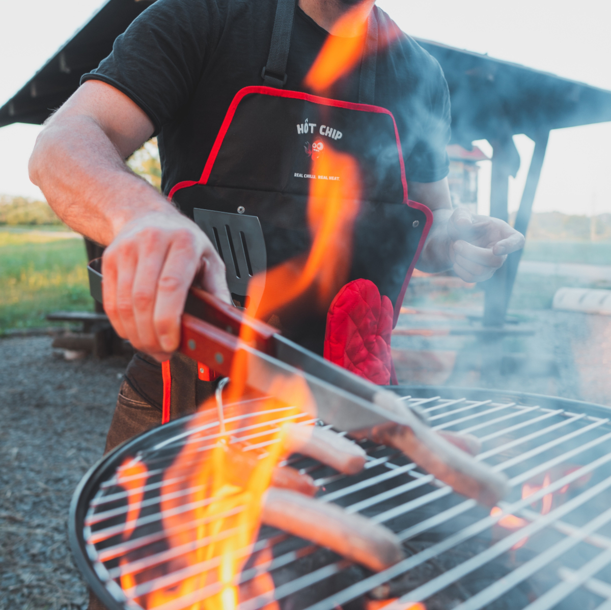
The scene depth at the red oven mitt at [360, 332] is 923 mm.
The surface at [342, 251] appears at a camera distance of 938 mm.
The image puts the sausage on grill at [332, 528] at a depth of 540 mm.
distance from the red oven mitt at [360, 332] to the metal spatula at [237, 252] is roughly 205 mm
